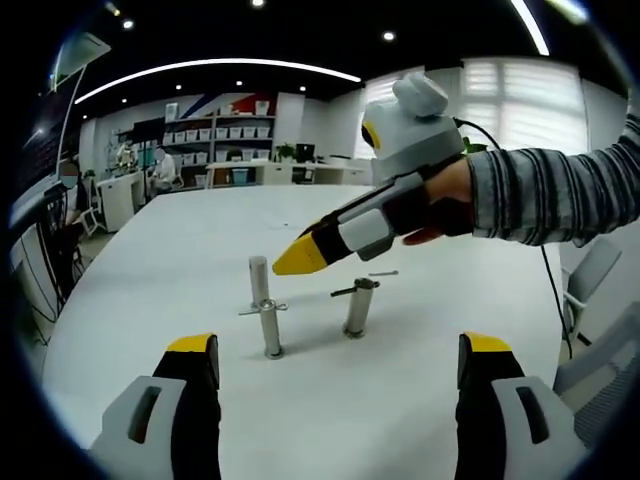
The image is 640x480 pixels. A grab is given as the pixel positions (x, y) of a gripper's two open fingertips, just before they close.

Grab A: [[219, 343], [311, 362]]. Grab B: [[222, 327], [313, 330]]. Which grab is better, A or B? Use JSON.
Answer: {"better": "B", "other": "misses"}

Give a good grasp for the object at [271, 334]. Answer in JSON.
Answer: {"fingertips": [[257, 318], [285, 342]]}

